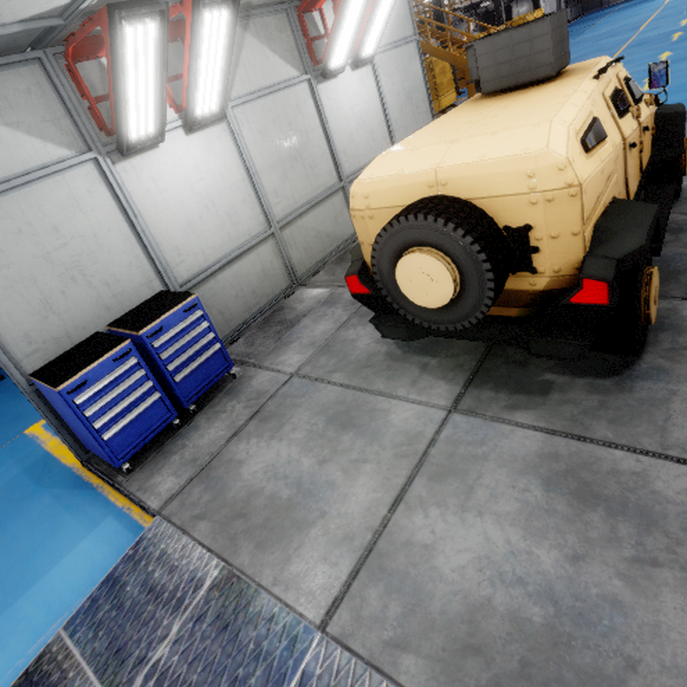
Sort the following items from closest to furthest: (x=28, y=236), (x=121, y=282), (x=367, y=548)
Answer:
(x=367, y=548) < (x=28, y=236) < (x=121, y=282)

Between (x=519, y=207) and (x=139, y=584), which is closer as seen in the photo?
(x=519, y=207)

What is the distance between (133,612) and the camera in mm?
3448

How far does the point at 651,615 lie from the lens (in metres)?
2.44

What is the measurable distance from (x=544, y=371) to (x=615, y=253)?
4.42 ft

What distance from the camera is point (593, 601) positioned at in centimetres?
257

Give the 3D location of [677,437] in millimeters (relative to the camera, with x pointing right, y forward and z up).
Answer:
(2294, 3178, -634)

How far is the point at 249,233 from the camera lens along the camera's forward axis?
6619 millimetres

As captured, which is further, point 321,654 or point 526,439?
point 526,439

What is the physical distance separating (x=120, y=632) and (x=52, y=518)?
6.94ft

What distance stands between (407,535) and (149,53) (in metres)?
5.04

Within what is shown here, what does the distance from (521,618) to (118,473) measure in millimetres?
4000

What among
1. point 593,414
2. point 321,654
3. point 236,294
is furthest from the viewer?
point 236,294

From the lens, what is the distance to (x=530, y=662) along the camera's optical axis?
2.44 meters

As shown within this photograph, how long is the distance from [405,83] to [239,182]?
5354 mm

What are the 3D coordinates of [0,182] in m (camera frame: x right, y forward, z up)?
(-3.40, 4.20, 1.60)

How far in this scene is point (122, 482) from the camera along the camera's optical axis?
182 inches

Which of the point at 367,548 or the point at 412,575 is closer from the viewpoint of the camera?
the point at 412,575

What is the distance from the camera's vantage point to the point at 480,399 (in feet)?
13.3

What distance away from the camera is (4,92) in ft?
13.5

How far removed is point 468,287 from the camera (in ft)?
10.5

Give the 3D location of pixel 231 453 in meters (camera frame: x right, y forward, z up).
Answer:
(-1.12, 4.48, -1.07)

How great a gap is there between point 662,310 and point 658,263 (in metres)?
0.94
